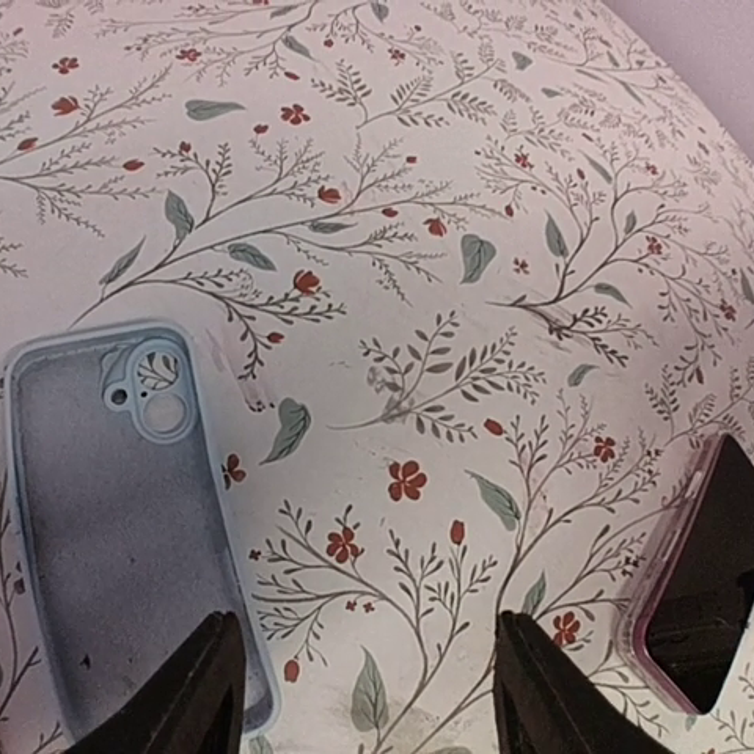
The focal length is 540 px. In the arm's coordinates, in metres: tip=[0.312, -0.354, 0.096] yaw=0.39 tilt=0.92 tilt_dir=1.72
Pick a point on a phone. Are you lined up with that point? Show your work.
Phone: pixel (680, 629)
Where the gripper would land if it went straight down: (294, 622)
Offset right in the image ≈ 0.166 m
Offset up in the image ≈ -0.017 m
Image right, in the arm's axes = (cos(yaw), sin(yaw)) = (cos(0.39), sin(0.39)) = (0.925, 0.380)
Image up, in the arm's axes = (-sin(yaw), cos(yaw)) = (-0.380, 0.925)
Move = offset right * image right + offset up * image up = 0.166 * (0.925, 0.380) + (-0.017) * (-0.380, 0.925) = (0.160, 0.047) m
Goal = tip + move = (0.312, -0.354) + (0.160, 0.047) = (0.472, -0.307) m
Distance to move = sqrt(0.160^2 + 0.047^2) = 0.167 m
Lined up (within 0.02 m)? 0.167 >= 0.02, so no
